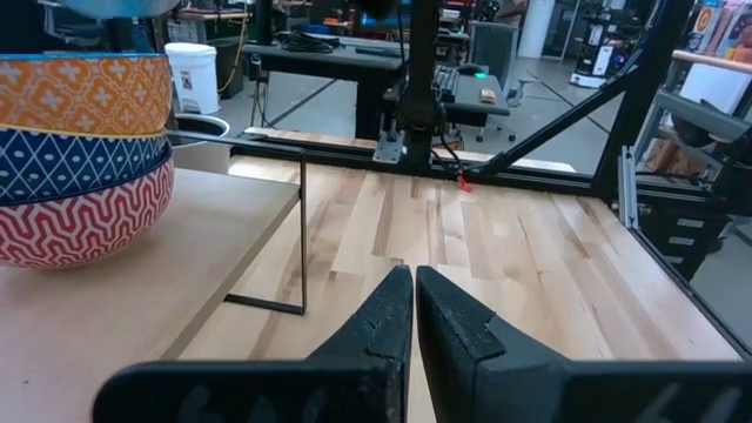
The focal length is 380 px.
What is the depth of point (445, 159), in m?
0.81
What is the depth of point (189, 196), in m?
0.30
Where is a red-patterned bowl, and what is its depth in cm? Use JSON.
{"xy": [61, 233], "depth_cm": 18.3}
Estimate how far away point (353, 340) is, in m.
0.06
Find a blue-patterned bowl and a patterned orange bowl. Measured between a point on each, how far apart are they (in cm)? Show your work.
Blue-patterned bowl: at (55, 165), depth ≈ 16.8 cm
Patterned orange bowl: at (95, 93), depth ≈ 17.1 cm
Gap in the image plane ≈ 3.7 cm
Depth gap = 17.1 - 16.8 = 0.3 cm
Distance = sqrt(gap in the image plane^2 + depth gap^2) = sqrt(3.7^2 + 0.3^2) = 3.7 cm
